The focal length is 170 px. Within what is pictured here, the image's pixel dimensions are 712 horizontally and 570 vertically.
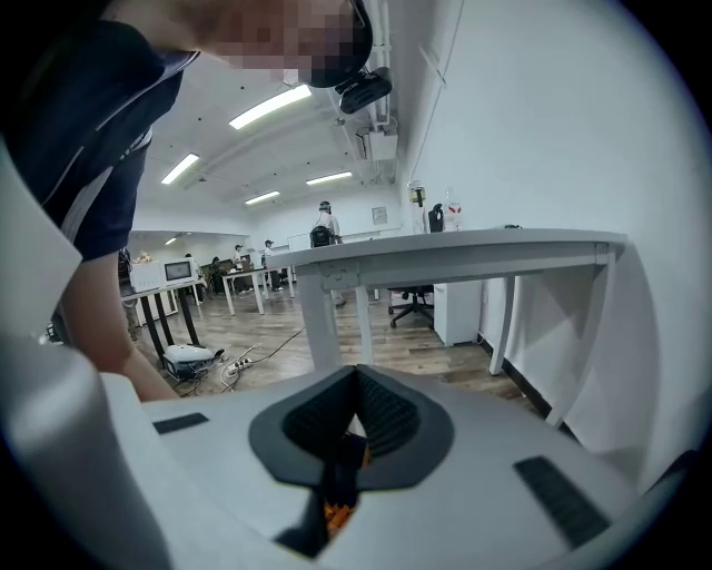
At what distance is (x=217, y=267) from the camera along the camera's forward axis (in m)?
4.489

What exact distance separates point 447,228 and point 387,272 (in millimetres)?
506

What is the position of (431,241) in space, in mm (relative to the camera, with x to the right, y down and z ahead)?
(106, -57, 229)

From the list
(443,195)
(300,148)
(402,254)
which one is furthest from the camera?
(300,148)

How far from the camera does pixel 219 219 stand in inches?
169.81

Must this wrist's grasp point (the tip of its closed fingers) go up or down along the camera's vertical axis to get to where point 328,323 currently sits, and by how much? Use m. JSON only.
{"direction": "down", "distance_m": 0.029}

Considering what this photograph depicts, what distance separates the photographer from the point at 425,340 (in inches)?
51.88

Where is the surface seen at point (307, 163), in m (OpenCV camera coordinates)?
(-1.348, -3.181, 3.937)

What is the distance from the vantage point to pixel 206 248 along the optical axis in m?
4.706

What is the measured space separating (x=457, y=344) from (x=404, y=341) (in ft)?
1.416

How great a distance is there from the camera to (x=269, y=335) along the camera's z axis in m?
1.687

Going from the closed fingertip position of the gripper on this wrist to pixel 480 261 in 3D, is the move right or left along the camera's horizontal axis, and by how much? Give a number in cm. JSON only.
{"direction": "right", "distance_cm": 20.1}

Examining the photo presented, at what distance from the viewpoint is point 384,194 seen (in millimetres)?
4882

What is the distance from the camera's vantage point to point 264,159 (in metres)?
3.337

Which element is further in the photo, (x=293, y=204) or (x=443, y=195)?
(x=293, y=204)

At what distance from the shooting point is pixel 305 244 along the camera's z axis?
17.303 ft

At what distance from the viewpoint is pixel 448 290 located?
1101mm

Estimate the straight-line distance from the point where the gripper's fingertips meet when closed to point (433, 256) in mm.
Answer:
204

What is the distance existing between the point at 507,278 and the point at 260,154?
15.926 feet

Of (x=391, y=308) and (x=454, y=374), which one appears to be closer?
(x=454, y=374)

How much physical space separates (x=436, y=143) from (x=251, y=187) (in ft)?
17.908

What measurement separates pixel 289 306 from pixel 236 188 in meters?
4.463

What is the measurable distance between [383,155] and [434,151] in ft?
6.861

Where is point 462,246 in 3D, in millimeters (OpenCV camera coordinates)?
(158, -52, 229)

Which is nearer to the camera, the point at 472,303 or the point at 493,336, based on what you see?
the point at 493,336

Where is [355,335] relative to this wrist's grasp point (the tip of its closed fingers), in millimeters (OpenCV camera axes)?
(-13, 474, 1476)

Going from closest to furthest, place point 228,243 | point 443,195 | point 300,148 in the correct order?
point 443,195
point 300,148
point 228,243
